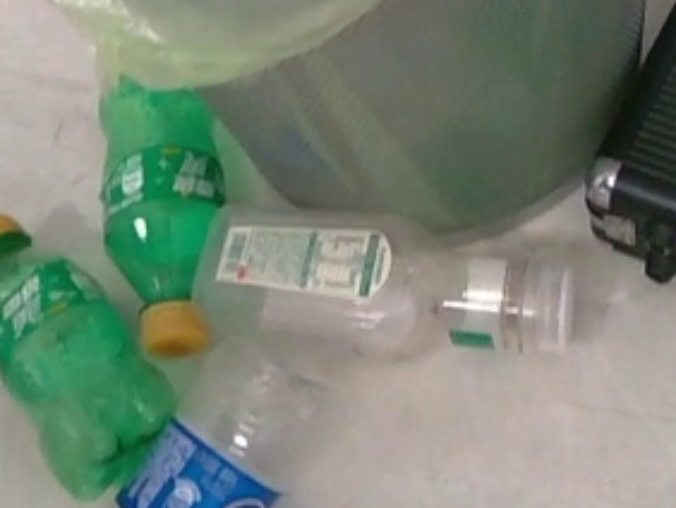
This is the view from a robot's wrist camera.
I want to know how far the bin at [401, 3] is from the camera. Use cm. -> It's roughly 28.4 centimetres from the lens.
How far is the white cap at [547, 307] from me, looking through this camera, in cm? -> Its depth is about 38.1 centimetres.
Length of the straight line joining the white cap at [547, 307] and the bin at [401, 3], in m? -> The distance is about 0.153 metres.
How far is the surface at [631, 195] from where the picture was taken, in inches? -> It's roughly 14.7 inches from the lens.
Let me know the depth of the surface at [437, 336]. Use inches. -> Its depth is about 17.3 inches.
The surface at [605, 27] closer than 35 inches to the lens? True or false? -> True.
